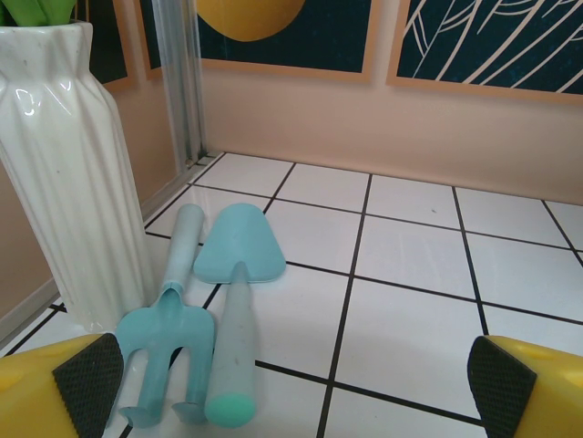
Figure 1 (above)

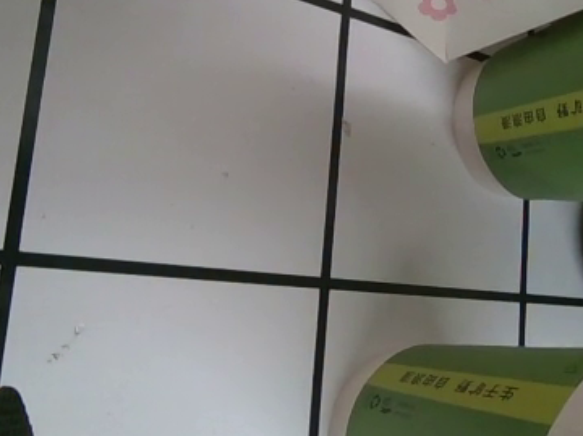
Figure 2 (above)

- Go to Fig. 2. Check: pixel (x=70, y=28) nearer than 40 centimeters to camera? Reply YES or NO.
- YES.
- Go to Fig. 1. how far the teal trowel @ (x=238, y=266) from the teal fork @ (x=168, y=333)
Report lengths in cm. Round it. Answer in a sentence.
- The teal fork @ (x=168, y=333) lies at a distance from the teal trowel @ (x=238, y=266) of about 8 centimeters.
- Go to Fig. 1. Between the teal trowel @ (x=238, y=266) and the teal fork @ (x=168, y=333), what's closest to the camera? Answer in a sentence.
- Depth-wise, of the teal trowel @ (x=238, y=266) and the teal fork @ (x=168, y=333), the nearer is the teal fork.
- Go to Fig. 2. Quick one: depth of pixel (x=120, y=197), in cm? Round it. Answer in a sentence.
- In camera coordinates, pixel (x=120, y=197) has a depth of 19 centimeters.
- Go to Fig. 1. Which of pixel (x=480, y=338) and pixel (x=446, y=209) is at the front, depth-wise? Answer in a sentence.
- Of pixel (x=480, y=338) and pixel (x=446, y=209), the lower depth value goes to pixel (x=480, y=338).
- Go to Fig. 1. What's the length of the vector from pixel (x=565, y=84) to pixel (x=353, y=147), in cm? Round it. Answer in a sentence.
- The actual distance between pixel (x=565, y=84) and pixel (x=353, y=147) is close to 24 centimeters.
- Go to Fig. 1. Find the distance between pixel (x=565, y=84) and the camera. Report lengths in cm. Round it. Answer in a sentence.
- From the lens, pixel (x=565, y=84) is about 39 centimeters away.
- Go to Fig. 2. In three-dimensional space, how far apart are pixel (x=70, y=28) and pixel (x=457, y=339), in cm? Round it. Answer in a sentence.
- The distance separating pixel (x=70, y=28) and pixel (x=457, y=339) is roughly 18 centimeters.
